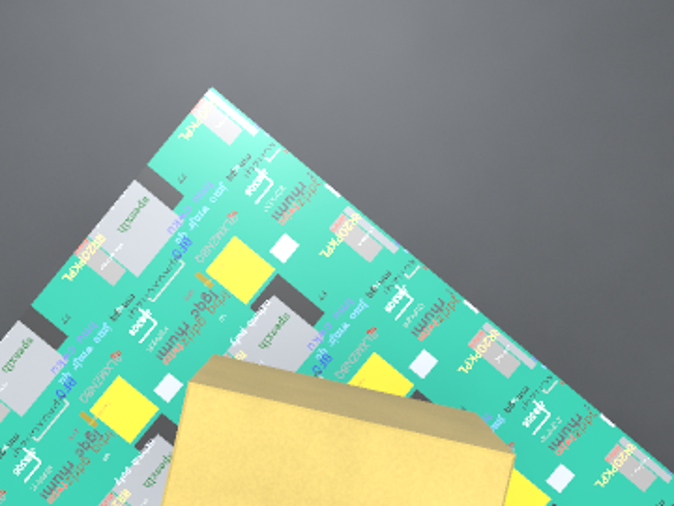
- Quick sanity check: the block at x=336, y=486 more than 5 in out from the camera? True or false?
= true
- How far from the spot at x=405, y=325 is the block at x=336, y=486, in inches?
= 2.7
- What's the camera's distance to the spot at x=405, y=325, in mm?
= 278
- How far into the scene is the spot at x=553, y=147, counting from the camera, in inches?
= 11.8
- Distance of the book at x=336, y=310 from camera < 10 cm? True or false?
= false
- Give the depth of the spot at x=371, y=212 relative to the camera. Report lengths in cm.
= 29.8
